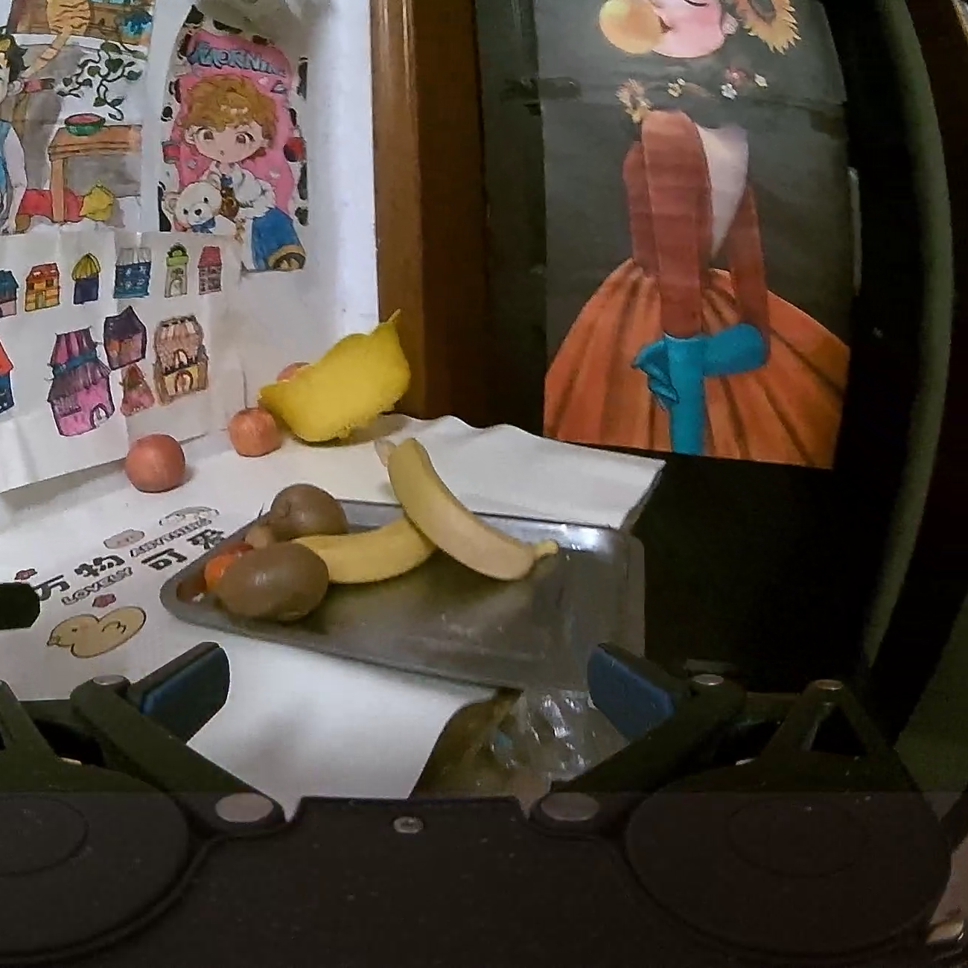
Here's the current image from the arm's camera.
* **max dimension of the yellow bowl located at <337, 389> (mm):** 178
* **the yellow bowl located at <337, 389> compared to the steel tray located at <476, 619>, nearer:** steel tray
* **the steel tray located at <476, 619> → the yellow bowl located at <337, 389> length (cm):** 39
